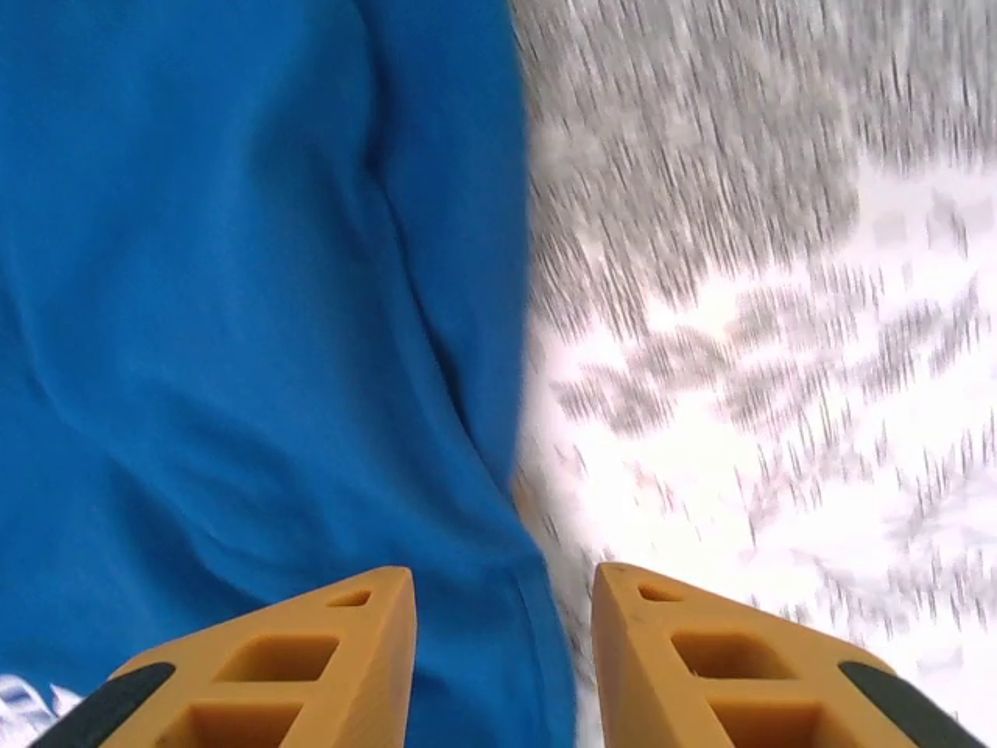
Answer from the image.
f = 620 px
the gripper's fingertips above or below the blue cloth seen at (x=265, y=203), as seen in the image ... below
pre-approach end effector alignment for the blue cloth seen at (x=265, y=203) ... 5.9 cm left, 4.2 cm up
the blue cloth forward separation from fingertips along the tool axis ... 8.7 cm
